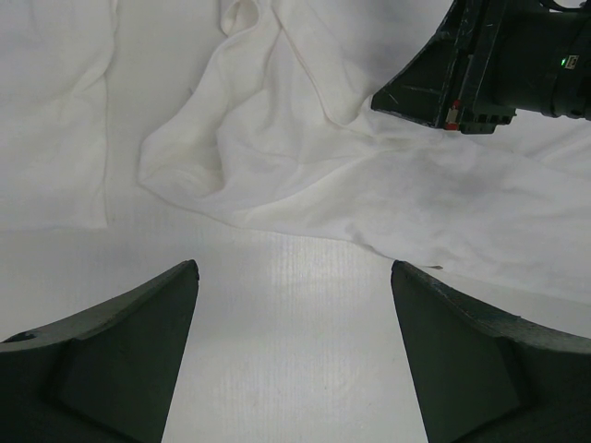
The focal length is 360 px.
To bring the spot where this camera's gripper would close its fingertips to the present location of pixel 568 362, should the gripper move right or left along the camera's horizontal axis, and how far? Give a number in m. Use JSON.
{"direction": "right", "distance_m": 0.042}

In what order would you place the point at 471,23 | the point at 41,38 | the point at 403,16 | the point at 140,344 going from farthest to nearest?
1. the point at 403,16
2. the point at 41,38
3. the point at 471,23
4. the point at 140,344

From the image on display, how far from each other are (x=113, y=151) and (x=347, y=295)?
0.755 ft

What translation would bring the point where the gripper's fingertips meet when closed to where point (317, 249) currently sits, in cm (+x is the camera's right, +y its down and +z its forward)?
(1.9, 0.3, 17.0)

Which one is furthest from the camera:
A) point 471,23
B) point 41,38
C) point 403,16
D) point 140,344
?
point 403,16

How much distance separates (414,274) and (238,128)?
0.666 ft

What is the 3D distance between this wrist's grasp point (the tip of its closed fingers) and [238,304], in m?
0.17

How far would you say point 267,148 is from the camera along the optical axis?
292 mm

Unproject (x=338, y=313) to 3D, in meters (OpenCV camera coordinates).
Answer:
(0.037, 0.076, 0.321)

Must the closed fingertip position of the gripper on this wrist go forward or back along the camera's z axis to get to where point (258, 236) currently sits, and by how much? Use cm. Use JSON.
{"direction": "forward", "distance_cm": 16.0}

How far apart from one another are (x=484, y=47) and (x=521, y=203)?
8.12 inches

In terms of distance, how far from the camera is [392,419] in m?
0.33

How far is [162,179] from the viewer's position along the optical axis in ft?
0.95

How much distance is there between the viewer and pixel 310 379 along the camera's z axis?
31.2 centimetres

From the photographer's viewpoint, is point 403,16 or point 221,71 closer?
point 221,71

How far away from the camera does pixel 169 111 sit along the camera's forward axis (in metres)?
0.30

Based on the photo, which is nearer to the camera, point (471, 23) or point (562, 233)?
point (471, 23)

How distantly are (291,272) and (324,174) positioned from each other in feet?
0.29

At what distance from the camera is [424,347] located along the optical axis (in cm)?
11.4

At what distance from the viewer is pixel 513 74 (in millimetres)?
218

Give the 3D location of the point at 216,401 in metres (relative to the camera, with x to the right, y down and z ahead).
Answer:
(-0.066, 0.142, 0.293)

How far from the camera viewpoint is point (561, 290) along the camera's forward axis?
375 millimetres

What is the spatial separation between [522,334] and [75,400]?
91mm

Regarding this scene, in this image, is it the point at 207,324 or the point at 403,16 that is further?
the point at 403,16

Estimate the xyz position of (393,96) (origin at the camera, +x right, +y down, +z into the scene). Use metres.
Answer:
(0.079, -0.107, 0.295)

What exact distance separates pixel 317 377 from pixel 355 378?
0.04 metres

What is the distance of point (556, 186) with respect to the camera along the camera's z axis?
380 mm
